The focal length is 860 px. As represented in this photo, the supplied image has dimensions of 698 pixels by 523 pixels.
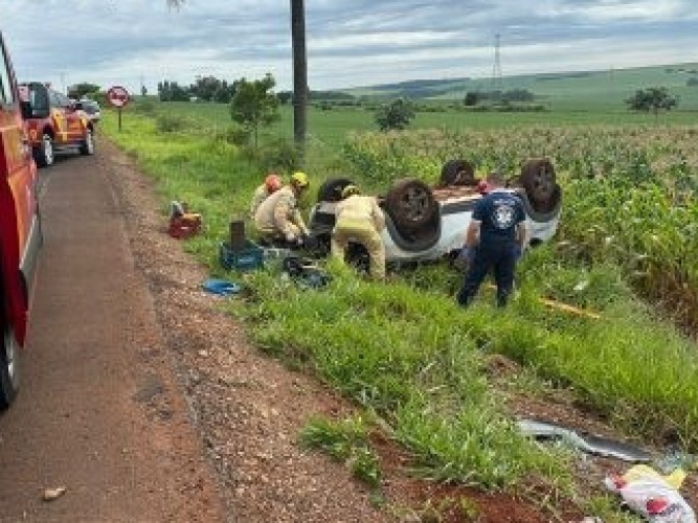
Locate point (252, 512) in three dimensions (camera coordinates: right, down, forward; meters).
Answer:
(-0.44, 1.13, 3.85)

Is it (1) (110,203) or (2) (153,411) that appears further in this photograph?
(1) (110,203)

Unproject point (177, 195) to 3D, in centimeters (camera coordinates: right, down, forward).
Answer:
(-283, -110, 1402)

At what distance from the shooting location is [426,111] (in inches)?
2753

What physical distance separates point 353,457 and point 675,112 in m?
72.6

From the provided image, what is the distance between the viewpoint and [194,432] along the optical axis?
462cm

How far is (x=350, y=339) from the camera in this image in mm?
6091

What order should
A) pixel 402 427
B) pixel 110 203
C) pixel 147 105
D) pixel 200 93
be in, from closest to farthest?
1. pixel 402 427
2. pixel 110 203
3. pixel 147 105
4. pixel 200 93

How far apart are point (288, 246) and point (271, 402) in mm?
5073

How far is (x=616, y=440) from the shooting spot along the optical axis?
5.55 meters

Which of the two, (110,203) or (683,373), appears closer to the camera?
(683,373)

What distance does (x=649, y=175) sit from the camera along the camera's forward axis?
622 inches

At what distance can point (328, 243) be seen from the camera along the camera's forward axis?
10.1 metres

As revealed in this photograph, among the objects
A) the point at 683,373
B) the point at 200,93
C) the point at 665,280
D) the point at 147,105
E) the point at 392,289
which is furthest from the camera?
the point at 200,93

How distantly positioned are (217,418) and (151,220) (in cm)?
756

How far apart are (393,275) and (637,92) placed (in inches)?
2718

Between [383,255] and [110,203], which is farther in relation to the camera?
[110,203]

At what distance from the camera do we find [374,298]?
747 cm

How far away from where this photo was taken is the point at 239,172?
1683 centimetres

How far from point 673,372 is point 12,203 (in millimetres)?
4606

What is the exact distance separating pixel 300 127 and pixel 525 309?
30.1ft

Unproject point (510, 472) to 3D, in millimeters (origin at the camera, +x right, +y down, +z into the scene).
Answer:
(818, 1072, 4384)

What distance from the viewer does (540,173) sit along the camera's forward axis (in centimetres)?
1134
